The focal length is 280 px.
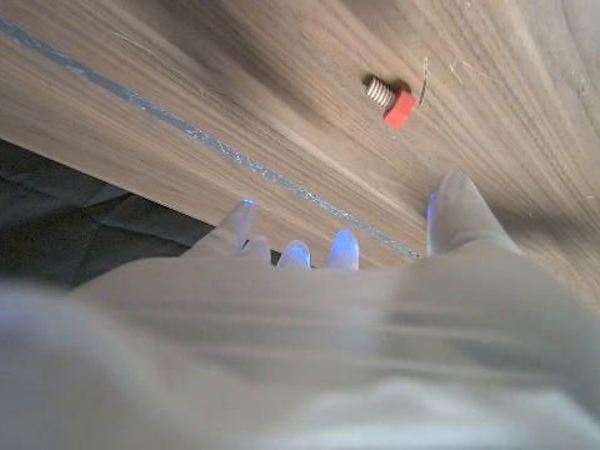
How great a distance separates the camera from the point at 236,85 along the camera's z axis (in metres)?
0.234

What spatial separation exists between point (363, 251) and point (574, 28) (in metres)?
0.407

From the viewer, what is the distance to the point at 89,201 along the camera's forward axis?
0.451 m

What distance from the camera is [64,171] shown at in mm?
431

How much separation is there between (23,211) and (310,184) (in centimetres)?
41.0

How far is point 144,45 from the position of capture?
0.217 m

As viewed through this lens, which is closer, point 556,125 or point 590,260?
point 556,125

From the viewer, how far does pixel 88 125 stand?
1.073 ft

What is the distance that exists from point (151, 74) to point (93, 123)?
0.134 m

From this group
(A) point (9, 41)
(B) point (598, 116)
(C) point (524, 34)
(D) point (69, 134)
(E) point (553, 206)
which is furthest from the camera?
(D) point (69, 134)

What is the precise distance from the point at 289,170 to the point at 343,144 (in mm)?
81

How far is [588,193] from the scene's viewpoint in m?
0.266

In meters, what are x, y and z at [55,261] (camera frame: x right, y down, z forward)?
(-0.358, 0.051, 0.415)

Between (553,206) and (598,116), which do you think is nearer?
(598,116)

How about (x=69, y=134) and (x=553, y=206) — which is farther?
(x=69, y=134)

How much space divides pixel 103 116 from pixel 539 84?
39.0 cm

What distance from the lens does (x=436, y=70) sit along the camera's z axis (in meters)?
0.189

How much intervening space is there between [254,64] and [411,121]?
13.3 centimetres

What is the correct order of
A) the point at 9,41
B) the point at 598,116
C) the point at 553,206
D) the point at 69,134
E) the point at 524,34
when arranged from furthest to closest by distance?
the point at 69,134, the point at 553,206, the point at 9,41, the point at 598,116, the point at 524,34

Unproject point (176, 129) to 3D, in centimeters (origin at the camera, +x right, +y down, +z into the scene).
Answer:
(-13.0, -9.3, 30.0)

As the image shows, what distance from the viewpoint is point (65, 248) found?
1.393 ft

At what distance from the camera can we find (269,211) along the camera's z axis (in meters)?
0.445

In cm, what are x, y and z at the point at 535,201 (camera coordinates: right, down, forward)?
(25.4, -2.3, 29.3)
